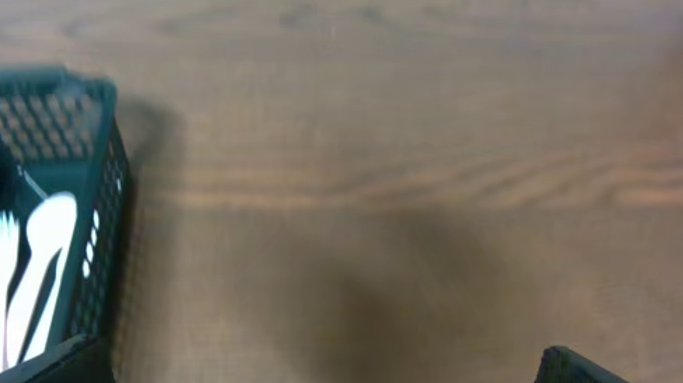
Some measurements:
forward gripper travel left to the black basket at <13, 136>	272 mm
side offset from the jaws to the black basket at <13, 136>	242 mm left
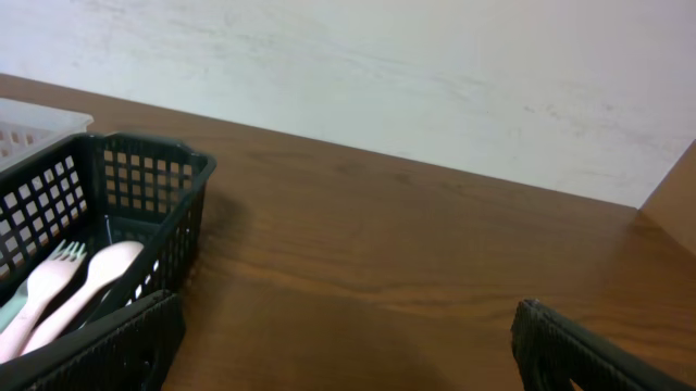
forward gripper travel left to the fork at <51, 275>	137 mm
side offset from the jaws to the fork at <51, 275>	219 mm left
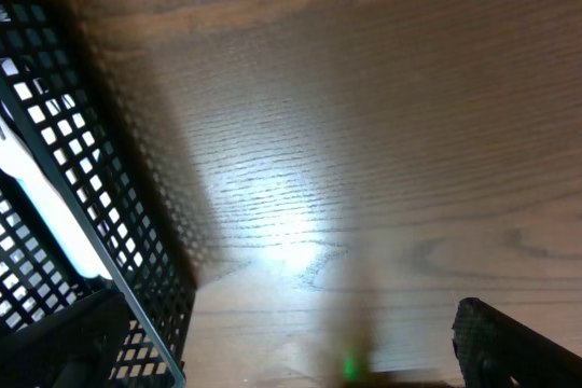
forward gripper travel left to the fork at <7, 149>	167 mm
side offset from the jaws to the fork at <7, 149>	204 mm left
